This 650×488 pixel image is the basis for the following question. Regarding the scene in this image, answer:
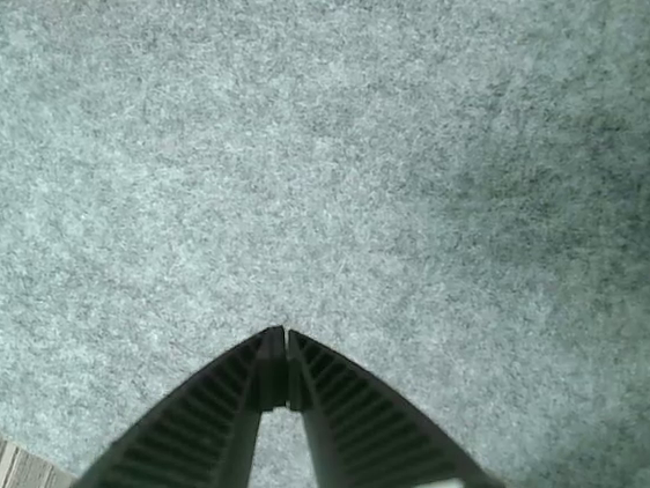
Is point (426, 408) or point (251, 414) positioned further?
point (426, 408)

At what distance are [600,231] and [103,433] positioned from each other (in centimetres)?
23.8

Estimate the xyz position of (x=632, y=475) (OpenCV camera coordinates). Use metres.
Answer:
(0.126, 0.095, 0.215)

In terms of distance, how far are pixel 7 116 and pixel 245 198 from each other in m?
0.117

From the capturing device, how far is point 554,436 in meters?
0.218

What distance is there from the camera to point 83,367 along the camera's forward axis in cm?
24.5

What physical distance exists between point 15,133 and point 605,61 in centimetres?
25.1

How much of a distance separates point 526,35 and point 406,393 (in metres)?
0.152

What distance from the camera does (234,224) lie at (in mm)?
228

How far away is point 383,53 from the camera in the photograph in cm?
21.2

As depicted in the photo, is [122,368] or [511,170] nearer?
[511,170]

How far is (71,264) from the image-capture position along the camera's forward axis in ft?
0.790

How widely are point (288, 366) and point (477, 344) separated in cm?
12.2

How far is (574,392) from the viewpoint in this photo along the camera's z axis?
215mm

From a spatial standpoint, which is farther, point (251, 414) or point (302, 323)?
point (302, 323)

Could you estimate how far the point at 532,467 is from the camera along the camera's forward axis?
0.721 feet

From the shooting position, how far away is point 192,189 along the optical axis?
0.751ft

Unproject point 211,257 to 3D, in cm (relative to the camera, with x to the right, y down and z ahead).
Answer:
(-5.1, 0.6, 23.1)

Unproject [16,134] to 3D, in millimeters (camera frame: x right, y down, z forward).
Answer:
(-141, -50, 238)

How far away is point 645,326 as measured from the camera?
21.0cm

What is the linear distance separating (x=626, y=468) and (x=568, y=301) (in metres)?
0.074

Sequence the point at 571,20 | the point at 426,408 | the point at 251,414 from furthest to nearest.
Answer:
the point at 426,408 → the point at 571,20 → the point at 251,414

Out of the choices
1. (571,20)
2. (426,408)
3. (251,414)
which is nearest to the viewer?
(251,414)
